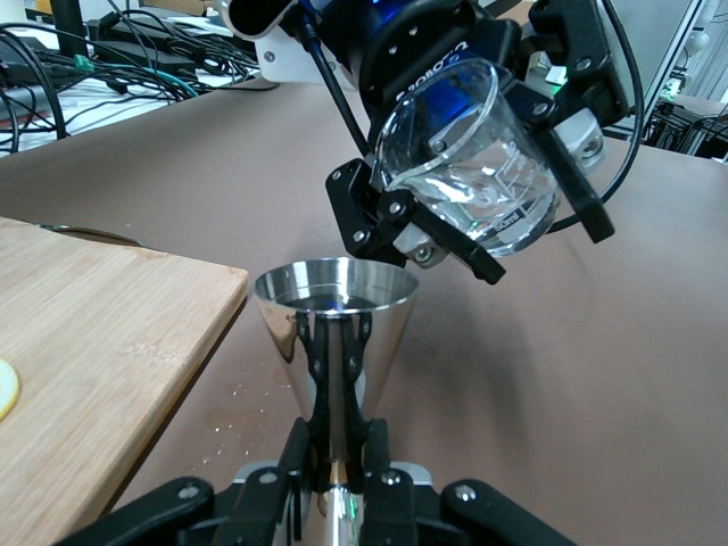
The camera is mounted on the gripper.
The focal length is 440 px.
Estimate depth: the steel measuring cup near 332,340. (Unit: cm)
11.4
what's the real distance the point at 453,447 to the point at 173,69
(Unit: cm)
88.1
What's the camera's distance to the point at 173,69? (Unit: cm)
83.7
depth of the point at 615,198
(Unit: cm)
68.8
which is deeper the point at 503,406 or the point at 240,157
point at 240,157
What is the distance between the camera and the point at 339,323? (Unit: cm)
11.2
What is the distance between the camera and the point at 453,447? (Unit: cm)
23.3
